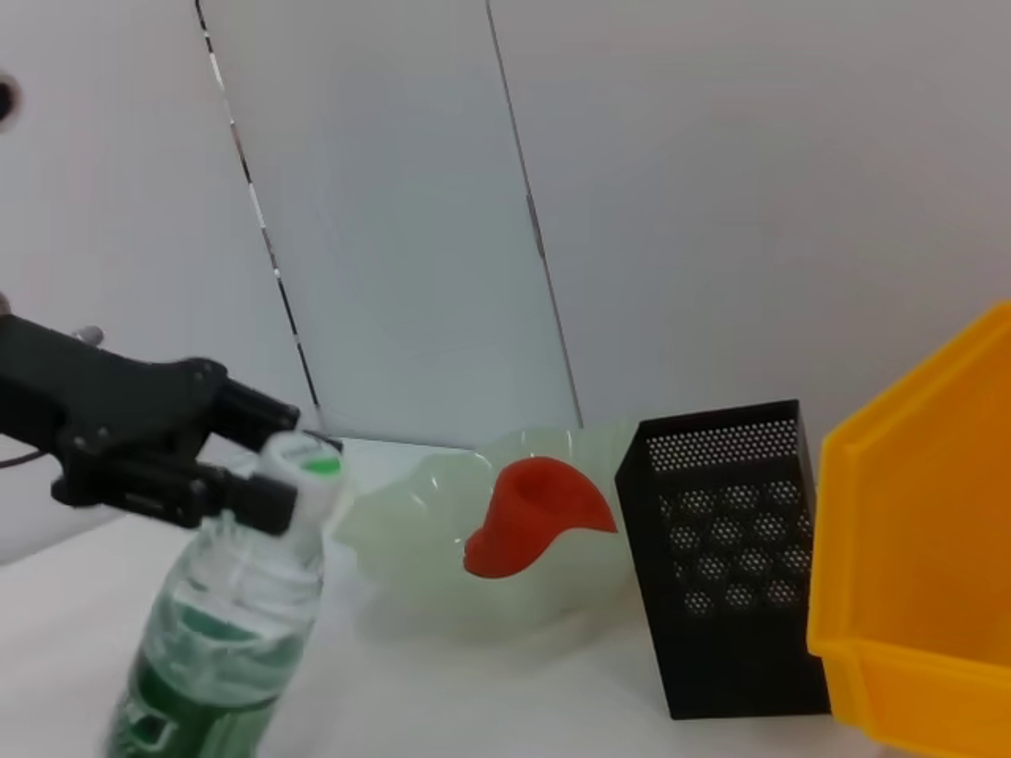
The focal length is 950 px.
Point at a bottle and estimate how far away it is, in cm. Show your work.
Position in the image: (233, 615)
Opposite edges: (166, 581), (308, 632)
Size in pixels = sqrt((308 - 166)^2 + (632 - 581)^2) = 151 px
Real size ≈ 5.7 cm
Distance = focal length * real size / size in pixels = 950 * 5.7 / 151 = 35.9 cm
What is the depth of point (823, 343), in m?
0.56
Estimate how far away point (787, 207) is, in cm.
54.3
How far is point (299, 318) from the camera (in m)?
0.99
